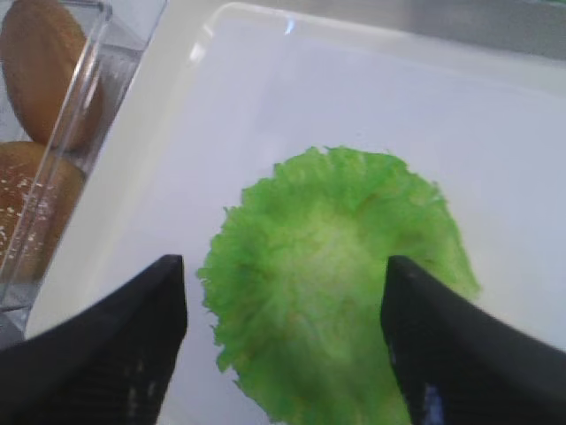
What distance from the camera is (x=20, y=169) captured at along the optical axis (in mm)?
266

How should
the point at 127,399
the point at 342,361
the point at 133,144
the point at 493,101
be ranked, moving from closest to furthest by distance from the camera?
the point at 127,399
the point at 342,361
the point at 493,101
the point at 133,144

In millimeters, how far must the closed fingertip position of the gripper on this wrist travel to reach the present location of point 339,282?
55

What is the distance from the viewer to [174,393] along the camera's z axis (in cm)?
23.0

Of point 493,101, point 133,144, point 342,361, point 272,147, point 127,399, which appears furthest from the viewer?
point 133,144

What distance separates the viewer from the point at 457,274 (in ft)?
0.52

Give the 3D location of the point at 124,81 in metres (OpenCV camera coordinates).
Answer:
(-0.105, -0.076, 0.282)

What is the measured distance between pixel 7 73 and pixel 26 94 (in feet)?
0.09

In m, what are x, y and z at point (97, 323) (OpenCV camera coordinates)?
(-0.034, 0.023, 0.080)

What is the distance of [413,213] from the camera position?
16.3 centimetres

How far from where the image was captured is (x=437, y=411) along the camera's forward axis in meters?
0.08

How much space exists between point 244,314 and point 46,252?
0.514ft

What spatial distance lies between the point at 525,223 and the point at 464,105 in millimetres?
56

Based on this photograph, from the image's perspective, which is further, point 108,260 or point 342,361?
point 108,260

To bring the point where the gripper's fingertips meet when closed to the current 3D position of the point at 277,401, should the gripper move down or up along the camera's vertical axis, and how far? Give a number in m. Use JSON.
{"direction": "down", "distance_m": 0.050}

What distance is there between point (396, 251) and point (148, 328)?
10.4cm

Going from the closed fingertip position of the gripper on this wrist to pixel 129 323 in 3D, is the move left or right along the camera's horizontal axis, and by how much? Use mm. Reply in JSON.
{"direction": "left", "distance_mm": 29}

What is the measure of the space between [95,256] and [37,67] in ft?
0.39

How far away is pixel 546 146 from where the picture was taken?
0.561ft

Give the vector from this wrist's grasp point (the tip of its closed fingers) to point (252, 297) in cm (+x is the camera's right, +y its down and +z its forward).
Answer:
(-1.3, 1.5, 5.3)

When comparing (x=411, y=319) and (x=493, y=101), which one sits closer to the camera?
(x=411, y=319)

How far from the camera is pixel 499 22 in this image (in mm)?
175

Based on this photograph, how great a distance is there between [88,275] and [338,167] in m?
0.18

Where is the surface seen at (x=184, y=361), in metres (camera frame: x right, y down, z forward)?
(-0.054, 0.086, 0.231)

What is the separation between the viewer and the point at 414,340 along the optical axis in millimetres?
96

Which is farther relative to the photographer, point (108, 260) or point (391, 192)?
point (108, 260)

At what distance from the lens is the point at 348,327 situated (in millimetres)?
164
